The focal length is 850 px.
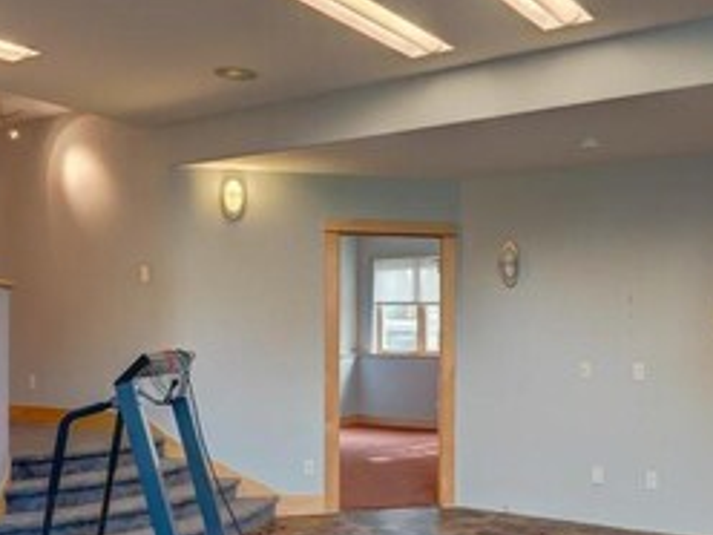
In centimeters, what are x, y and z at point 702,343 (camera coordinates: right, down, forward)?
(229, 50, 531)

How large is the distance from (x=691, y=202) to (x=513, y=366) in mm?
1756

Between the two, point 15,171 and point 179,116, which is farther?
point 15,171

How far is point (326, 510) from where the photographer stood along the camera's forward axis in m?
6.31

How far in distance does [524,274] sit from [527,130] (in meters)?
1.61

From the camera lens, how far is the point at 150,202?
21.7 ft

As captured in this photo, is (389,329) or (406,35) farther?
(389,329)

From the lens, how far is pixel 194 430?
447cm

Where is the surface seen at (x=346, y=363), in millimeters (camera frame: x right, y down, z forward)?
(-75, 1336, 11687)

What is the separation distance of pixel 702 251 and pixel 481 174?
1.74 m

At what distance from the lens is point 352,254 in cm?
1176

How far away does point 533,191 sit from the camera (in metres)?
6.19

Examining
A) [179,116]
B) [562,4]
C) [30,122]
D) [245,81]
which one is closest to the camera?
[562,4]

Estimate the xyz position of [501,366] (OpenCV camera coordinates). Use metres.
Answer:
(1.11, 0.75, 6.26)

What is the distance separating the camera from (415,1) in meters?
3.80

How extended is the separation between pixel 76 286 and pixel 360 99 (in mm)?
3302

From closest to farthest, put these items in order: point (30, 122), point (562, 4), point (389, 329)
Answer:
point (562, 4) < point (30, 122) < point (389, 329)

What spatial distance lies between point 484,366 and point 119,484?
2647 mm

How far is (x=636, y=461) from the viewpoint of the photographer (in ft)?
18.3

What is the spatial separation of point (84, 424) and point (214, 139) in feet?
8.18

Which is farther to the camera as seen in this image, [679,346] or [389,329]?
[389,329]

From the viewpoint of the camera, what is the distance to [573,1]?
3701 millimetres

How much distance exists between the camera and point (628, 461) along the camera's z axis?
18.4ft
